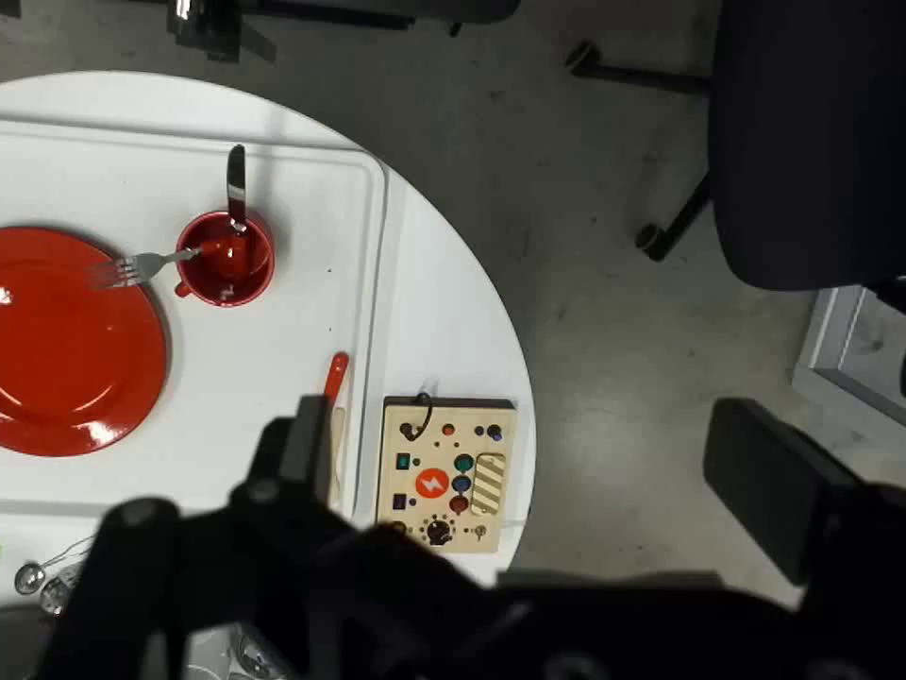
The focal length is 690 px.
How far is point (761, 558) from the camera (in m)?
1.792
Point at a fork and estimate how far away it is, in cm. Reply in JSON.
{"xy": [131, 270], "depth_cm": 60.5}
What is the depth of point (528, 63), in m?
1.360
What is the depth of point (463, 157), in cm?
141.4
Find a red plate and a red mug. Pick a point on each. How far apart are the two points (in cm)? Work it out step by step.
Red plate: pixel (39, 348), depth ≈ 73.7 cm
Red mug: pixel (223, 277), depth ≈ 68.2 cm
Difference across the image ≈ 22.0 cm
Depth difference = 73.7 - 68.2 = 5.5 cm
Straight-line distance = sqrt(difference across the image^2 + depth difference^2) = sqrt(22.0^2 + 5.5^2) = 22.7 cm
